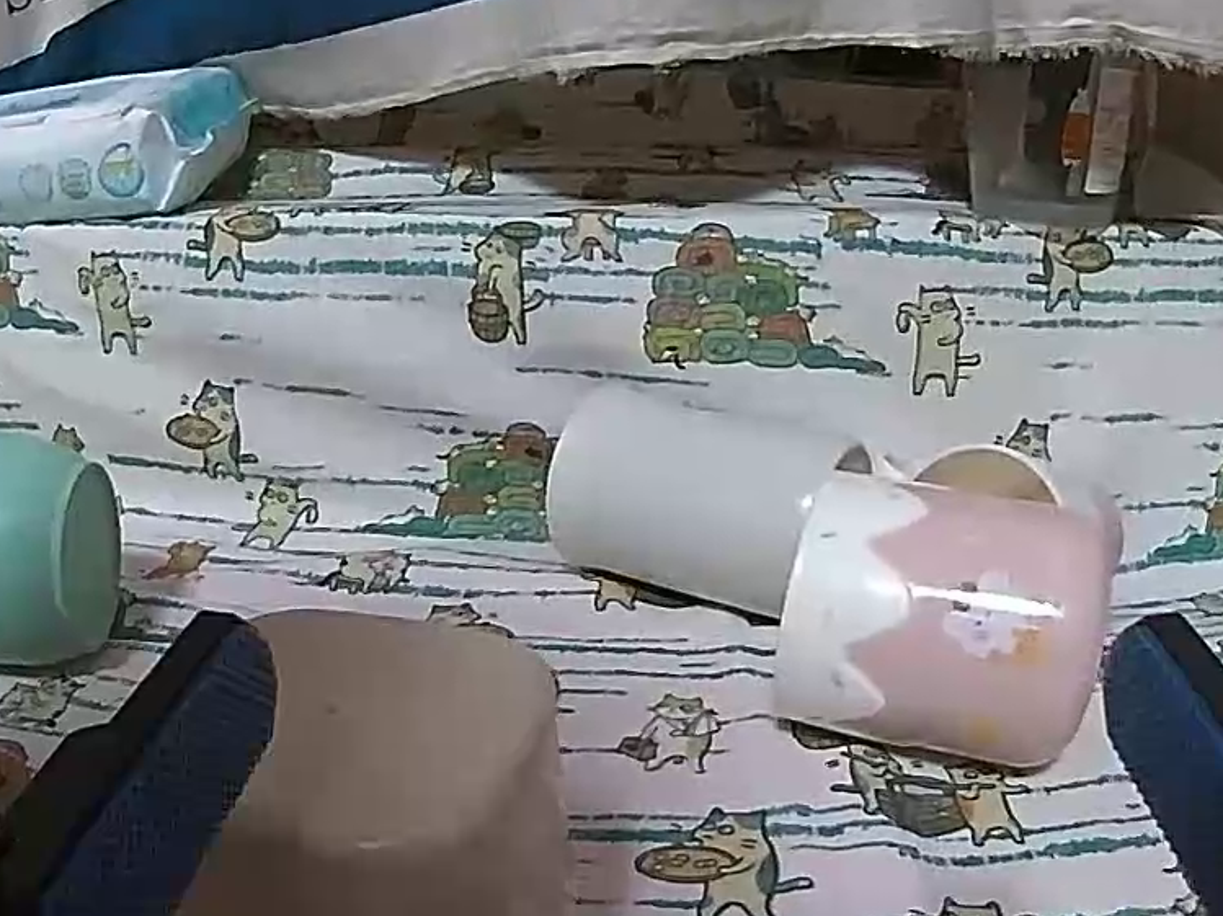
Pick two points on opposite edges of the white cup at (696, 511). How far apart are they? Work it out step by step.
Physical span ~ 7.2 cm
Endpoints: (676, 592), (722, 413)
Apparent span = sqrt((722 - 676)**2 + (592 - 413)**2) = 185 px
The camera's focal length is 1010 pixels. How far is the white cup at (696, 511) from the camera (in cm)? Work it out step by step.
Depth = focal length * physical span / apparent span = 1010 * 7.2 / 185 = 39.3 cm
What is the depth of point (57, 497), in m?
0.288
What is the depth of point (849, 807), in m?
0.263
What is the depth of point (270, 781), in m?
0.121
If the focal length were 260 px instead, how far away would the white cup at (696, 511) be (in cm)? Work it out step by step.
Depth = focal length * physical span / apparent span = 260 * 7.2 / 185 = 10.1 cm
